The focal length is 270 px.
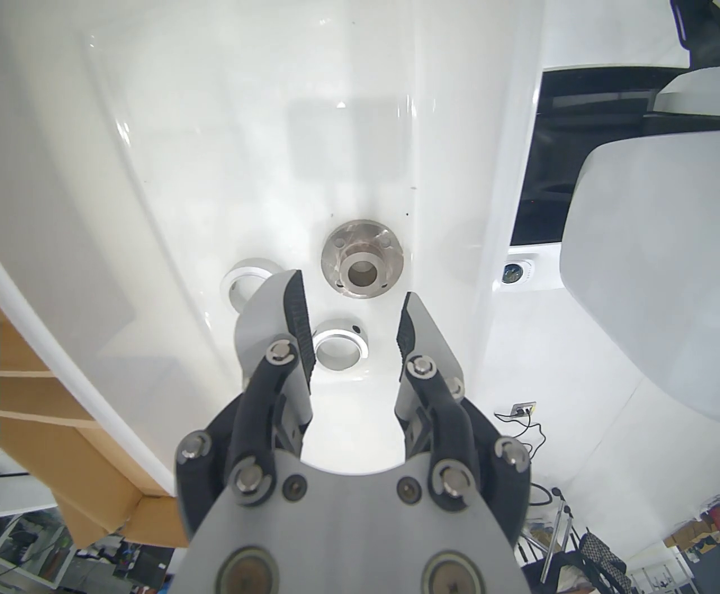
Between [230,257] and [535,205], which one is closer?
[230,257]

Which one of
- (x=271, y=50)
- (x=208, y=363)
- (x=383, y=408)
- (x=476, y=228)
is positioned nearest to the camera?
(x=271, y=50)

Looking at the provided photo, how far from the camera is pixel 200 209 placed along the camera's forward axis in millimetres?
173

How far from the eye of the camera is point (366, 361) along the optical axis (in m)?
0.24

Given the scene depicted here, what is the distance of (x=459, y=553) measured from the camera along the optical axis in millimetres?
49

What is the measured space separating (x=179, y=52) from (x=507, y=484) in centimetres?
22.7

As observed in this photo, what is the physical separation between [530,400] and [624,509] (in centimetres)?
219.5

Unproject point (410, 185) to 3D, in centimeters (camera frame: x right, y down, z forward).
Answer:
(3.7, -7.1, 16.4)

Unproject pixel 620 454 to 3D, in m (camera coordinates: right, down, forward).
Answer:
(1.916, 1.096, 1.739)

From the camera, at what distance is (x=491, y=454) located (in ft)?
0.23

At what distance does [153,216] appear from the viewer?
17.6 centimetres

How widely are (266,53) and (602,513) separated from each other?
3.76 metres

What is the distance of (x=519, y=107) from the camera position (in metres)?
0.14

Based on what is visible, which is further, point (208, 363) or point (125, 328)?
point (208, 363)

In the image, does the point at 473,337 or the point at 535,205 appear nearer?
the point at 473,337

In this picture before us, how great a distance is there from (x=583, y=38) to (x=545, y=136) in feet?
0.54

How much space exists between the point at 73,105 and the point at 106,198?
55 millimetres

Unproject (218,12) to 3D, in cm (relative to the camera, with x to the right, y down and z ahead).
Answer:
(-6.6, -14.3, 12.1)

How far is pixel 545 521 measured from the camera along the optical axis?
2.14 m

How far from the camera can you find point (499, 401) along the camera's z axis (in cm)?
136.7

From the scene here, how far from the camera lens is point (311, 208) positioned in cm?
17.2

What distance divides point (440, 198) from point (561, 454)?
2345 mm

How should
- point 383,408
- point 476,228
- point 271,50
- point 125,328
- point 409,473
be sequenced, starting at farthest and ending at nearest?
point 383,408 → point 125,328 → point 476,228 → point 271,50 → point 409,473
